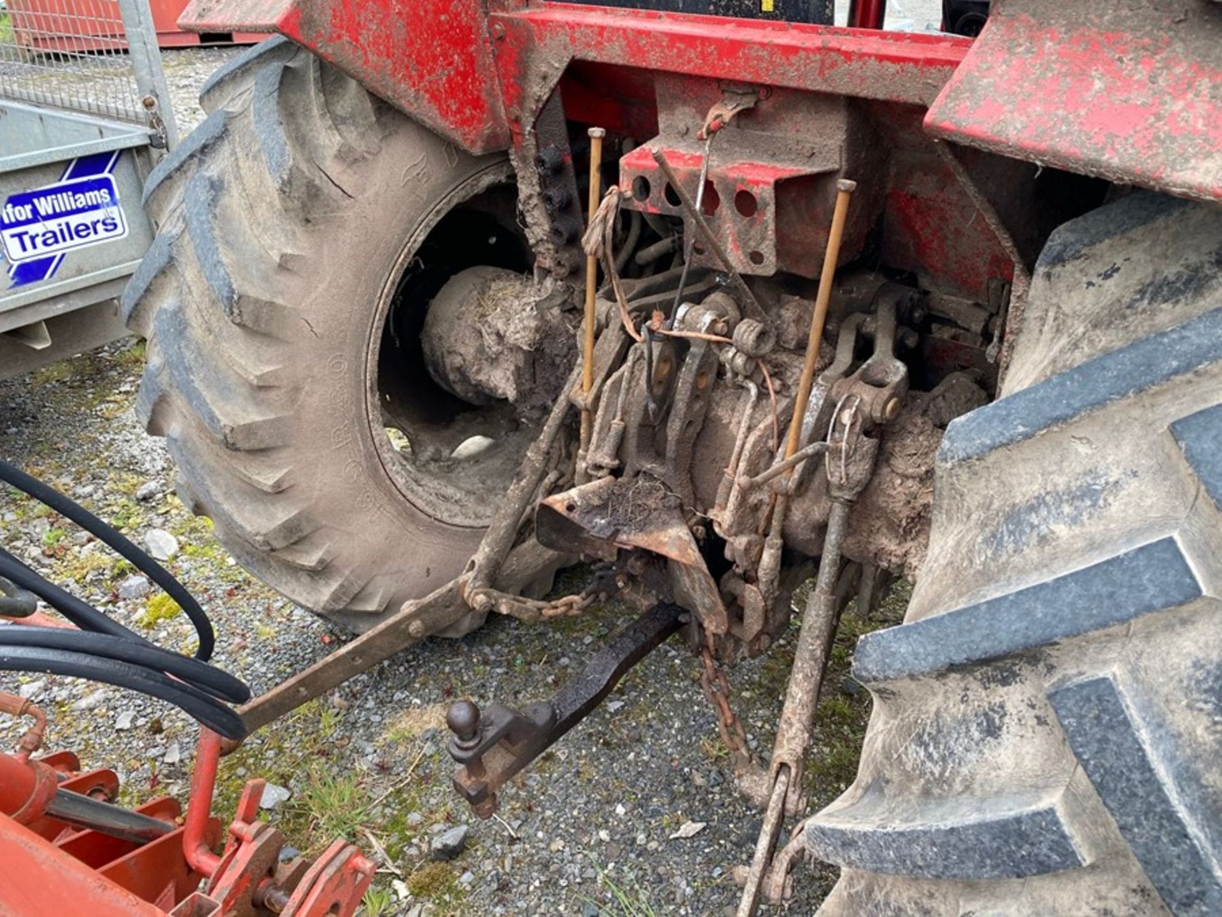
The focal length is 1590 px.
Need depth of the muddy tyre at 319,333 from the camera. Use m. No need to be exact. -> 3.7
